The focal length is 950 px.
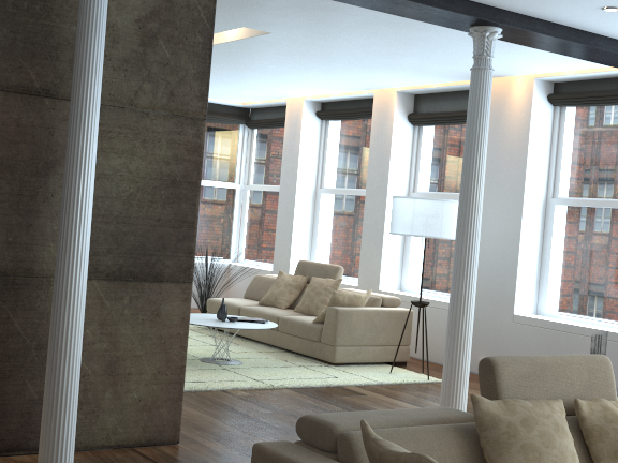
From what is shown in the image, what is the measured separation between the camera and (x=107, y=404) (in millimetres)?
5527

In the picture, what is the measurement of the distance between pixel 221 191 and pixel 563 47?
758 cm

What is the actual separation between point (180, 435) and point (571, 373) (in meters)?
2.74

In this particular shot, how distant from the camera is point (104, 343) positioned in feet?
18.0

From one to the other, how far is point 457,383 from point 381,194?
470 centimetres

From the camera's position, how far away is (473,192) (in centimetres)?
675

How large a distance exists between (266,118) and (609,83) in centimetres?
587

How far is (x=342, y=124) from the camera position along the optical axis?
12.5 metres

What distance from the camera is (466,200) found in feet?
22.2

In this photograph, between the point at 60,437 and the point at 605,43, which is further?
the point at 605,43

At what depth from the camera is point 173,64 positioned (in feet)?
18.5

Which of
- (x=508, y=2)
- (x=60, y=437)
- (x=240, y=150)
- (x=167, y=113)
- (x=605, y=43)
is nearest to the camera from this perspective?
(x=60, y=437)

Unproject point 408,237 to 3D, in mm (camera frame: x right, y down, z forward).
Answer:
(1161, 68, 11276)

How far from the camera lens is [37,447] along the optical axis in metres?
5.29

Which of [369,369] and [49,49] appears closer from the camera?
[49,49]

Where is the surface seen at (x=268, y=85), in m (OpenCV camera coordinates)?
(-0.49, -1.76, 11.42)

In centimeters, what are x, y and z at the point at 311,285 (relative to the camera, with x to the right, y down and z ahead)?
(3, 60, 1055)

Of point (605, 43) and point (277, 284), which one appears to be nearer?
point (605, 43)

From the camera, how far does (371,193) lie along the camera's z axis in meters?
11.3

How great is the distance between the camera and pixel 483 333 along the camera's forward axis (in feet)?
32.1

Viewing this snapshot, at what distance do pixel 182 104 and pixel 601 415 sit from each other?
9.70 ft

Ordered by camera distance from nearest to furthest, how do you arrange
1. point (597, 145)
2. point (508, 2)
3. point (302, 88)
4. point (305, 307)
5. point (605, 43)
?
1. point (508, 2)
2. point (605, 43)
3. point (597, 145)
4. point (305, 307)
5. point (302, 88)

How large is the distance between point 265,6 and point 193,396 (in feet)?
9.92
